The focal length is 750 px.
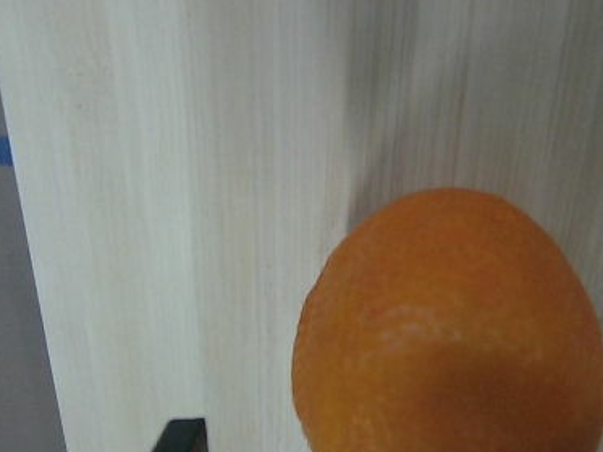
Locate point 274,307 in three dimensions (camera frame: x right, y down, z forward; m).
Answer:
(-0.008, 0.025, 0.234)

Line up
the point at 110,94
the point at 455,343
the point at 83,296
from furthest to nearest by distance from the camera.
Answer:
the point at 83,296 > the point at 110,94 > the point at 455,343

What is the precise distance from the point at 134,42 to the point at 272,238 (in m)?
0.066

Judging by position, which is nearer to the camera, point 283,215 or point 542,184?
point 542,184

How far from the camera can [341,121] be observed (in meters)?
0.198

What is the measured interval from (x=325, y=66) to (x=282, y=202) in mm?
43

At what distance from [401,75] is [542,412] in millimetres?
88

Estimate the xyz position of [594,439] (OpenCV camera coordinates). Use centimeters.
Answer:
(6.4, 4.7, 16.2)

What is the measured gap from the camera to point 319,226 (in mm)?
215

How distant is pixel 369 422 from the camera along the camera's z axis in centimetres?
15.5

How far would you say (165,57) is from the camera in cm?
20.1

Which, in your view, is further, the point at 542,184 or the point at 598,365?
the point at 542,184

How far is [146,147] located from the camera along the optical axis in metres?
0.216

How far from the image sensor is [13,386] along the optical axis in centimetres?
29.0

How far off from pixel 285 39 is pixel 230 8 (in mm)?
16

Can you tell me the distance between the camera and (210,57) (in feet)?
0.649

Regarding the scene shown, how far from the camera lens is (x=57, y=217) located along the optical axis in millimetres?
237
